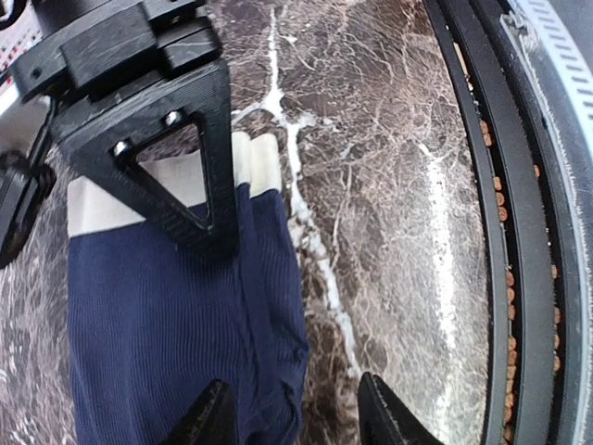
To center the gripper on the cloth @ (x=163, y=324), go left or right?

left

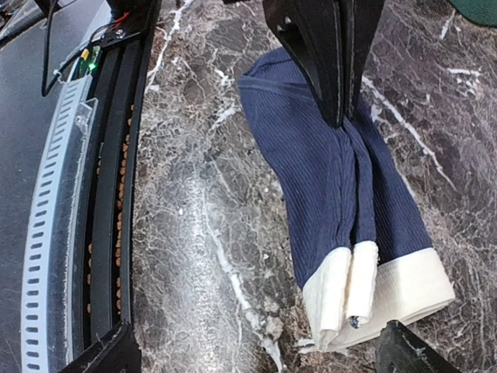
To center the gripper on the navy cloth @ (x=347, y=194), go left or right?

right

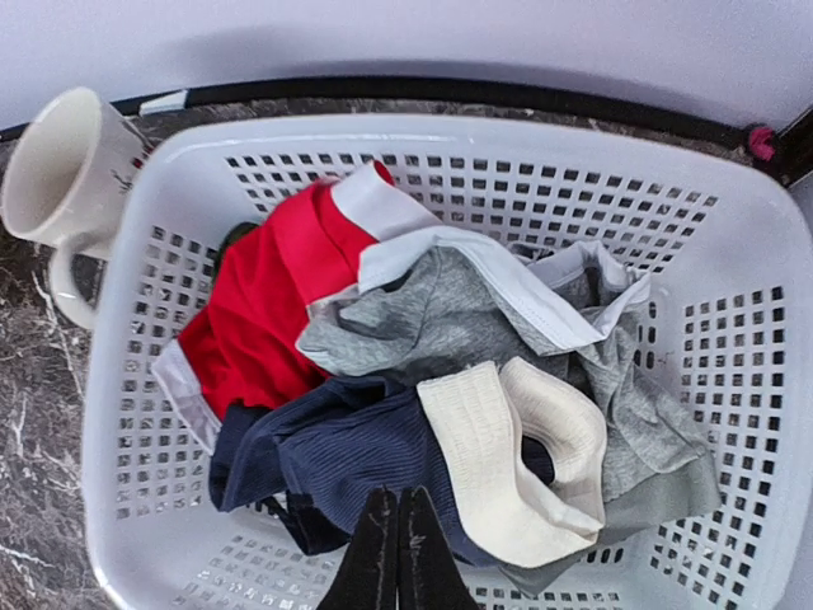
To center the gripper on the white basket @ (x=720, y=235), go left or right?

right

